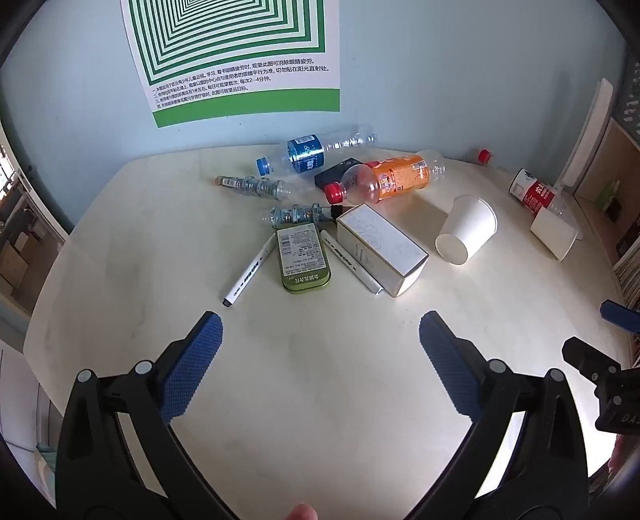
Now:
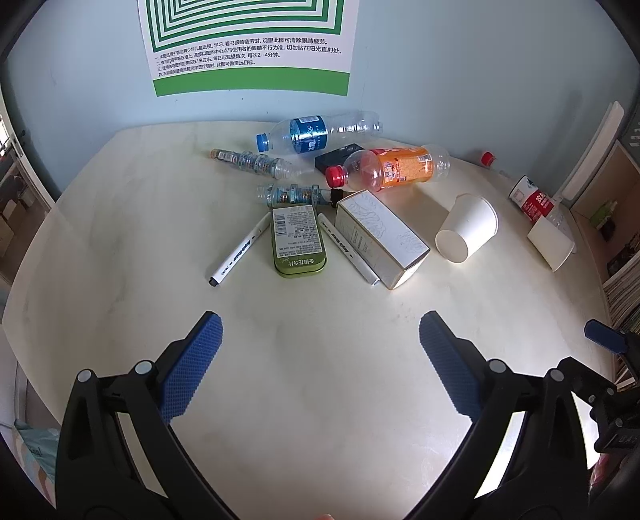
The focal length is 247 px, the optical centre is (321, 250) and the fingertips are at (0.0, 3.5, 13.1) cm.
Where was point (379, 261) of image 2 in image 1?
[380, 271]
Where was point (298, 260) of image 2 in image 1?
[303, 277]
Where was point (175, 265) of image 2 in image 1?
[190, 289]
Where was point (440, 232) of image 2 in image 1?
[439, 236]
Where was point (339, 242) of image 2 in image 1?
[342, 256]
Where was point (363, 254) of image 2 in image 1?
[366, 265]
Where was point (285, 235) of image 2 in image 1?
[290, 254]
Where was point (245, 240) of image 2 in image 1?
[253, 261]
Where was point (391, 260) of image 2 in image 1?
[391, 269]
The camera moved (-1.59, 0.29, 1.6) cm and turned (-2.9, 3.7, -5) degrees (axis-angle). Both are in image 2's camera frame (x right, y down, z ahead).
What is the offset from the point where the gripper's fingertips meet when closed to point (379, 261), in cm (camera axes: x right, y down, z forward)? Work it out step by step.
Match in image 1: (380, 271)
Lens distortion: small
Without the rotation = (380, 271) rotated by (2.9, -3.7, 5) degrees = (362, 263)
Shift in x = 362 - 379 = -17 px
Pixels from centre = 362 - 321 = 41 px
Depth = (focal length · move right - pixels from centre · move ahead) / shift = (247 · (-1.59) - 41 · 1.6) / (-17) = (-392.73 - 65.6) / (-17) = -458.33 / (-17) = 27.0 cm
Right of the camera ≈ 6.5 cm
Down from the camera ≈ 1.2 cm
Offset = (right, down, depth) - fingertips = (6.5, 1.2, 27.0) - (0.0, 3.5, 13.1) = (6.5, -2.3, 13.9) cm
Is that point where the fingertips would close? no
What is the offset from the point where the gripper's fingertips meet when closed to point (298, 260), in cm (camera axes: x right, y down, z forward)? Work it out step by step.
Match in image 1: (303, 277)
Lens distortion: small
Without the rotation = (303, 277) rotated by (2.9, -3.7, 5) degrees = (285, 262)
Shift in x = 285 - 298 = -13 px
Pixels from centre = 285 - 321 = -36 px
Depth = (focal length · move right - pixels from centre · move ahead) / shift = (247 · (-1.59) - (-36) · 1.6) / (-13) = (-392.73 - (-57.6)) / (-13) = -335.13 / (-13) = 25.8 cm
Right of the camera = (x - centre x) · depth / focal length = (298 - 321) · 25.8 / 247 = -2.4 cm
Down from the camera = (y - centre y) · depth / focal length = (260 - 250) · 25.8 / 247 = 1.0 cm
Offset = (right, down, depth) - fingertips = (-2.4, 1.0, 25.8) - (0.0, 3.5, 13.1) = (-2.4, -2.5, 12.7) cm
Is that point where the fingertips would close? no
